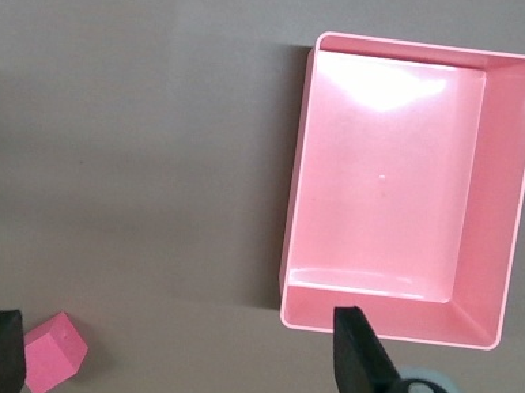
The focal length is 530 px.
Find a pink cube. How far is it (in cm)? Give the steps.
Pixel: (55, 347)
Endpoints: (33, 329), (66, 379)
Apparent size = √((66 - 33)² + (379 - 329)²) = 60 px
Actual size ≈ 7.2 cm
Distance = focal length · actual size / apparent size = 530 · 7.2 / 60 = 63.6 cm
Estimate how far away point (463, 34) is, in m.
0.640
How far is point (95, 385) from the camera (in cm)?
68.7
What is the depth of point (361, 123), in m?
0.652
